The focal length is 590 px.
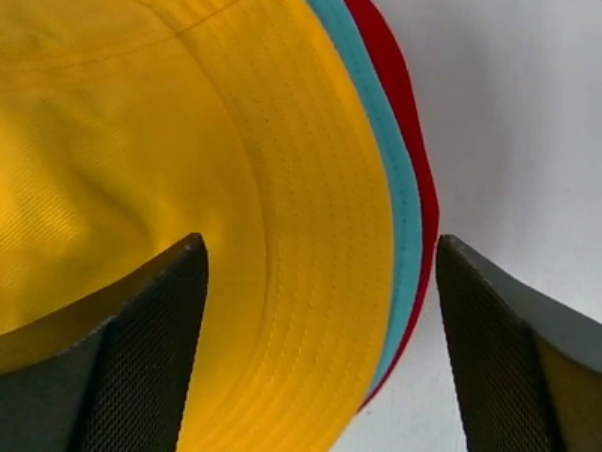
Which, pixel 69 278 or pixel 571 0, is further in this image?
pixel 571 0

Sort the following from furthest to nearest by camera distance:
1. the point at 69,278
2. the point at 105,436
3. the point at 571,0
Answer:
1. the point at 571,0
2. the point at 69,278
3. the point at 105,436

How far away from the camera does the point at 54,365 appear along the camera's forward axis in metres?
0.073

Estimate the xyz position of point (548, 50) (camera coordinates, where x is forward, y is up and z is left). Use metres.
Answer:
(0.293, 0.091, -0.129)

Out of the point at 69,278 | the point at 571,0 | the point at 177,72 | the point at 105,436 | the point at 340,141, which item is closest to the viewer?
the point at 105,436

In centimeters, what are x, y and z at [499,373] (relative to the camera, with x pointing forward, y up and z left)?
(9.9, -2.5, -3.3)

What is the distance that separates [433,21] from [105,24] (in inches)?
8.47

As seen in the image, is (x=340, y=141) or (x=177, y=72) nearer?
(x=177, y=72)

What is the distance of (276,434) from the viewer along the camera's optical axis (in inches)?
8.19

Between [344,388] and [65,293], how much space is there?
0.105 metres

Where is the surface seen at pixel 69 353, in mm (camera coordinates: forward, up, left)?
(79, -16, 30)

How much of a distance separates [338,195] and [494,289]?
88 mm

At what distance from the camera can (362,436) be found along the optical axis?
13.81 inches

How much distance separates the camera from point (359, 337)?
0.200 meters

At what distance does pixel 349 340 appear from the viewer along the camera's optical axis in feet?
0.653

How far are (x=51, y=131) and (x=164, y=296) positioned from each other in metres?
0.051

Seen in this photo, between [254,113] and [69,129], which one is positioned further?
[254,113]

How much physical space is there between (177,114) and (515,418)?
0.112 meters

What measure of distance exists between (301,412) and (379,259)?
5.9cm

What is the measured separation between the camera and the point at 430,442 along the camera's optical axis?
332 millimetres

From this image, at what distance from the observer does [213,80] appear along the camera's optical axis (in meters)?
0.173

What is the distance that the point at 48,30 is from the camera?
148mm

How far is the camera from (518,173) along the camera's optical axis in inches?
11.91
